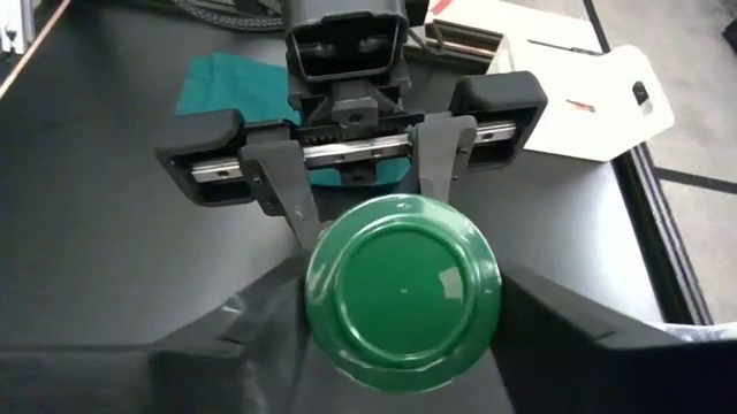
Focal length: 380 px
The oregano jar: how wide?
~45 mm.

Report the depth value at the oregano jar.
~85 mm.

